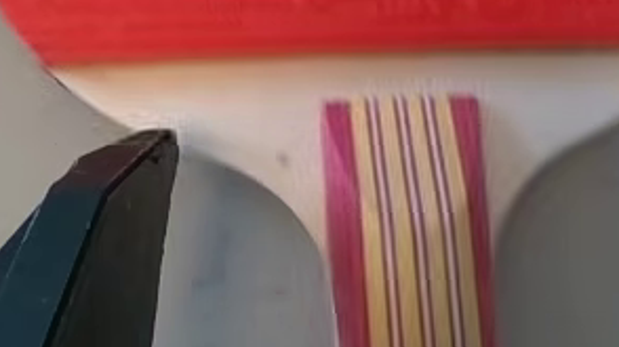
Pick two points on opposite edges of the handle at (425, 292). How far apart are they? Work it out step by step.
Actual size ≈ 2.2 cm
Edges: (334, 299), (492, 288)
Size in pixels = √((492 - 334)² + (299 - 288)²) = 158 px
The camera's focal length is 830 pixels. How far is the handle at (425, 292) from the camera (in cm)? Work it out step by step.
Depth = focal length × actual size / size in pixels = 830 × 2.2 / 158 = 11.6 cm
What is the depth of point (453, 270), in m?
0.115
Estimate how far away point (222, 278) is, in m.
0.140
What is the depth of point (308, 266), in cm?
14.0
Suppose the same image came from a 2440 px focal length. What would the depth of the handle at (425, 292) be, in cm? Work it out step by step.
Depth = focal length × actual size / size in pixels = 2440 × 2.2 / 158 = 34.0 cm
